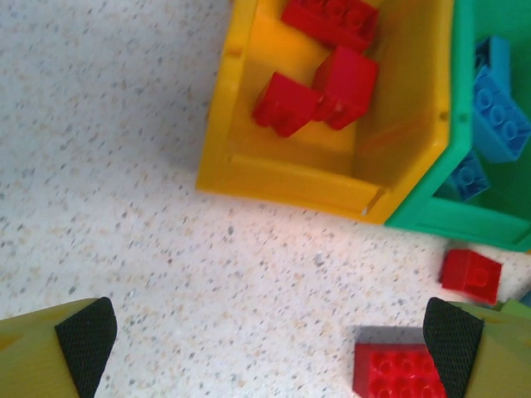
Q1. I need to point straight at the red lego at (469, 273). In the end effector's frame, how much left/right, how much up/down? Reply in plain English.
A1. You'd move 0.142m right and 0.079m down.

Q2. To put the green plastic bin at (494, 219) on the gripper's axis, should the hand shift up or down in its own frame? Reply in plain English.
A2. It's down in the gripper's frame.

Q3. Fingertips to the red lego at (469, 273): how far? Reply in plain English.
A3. approx 0.199m

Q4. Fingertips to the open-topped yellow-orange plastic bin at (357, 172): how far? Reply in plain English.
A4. approx 0.160m

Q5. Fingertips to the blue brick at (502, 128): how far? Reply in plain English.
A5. approx 0.227m

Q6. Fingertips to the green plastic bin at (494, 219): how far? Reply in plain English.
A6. approx 0.194m

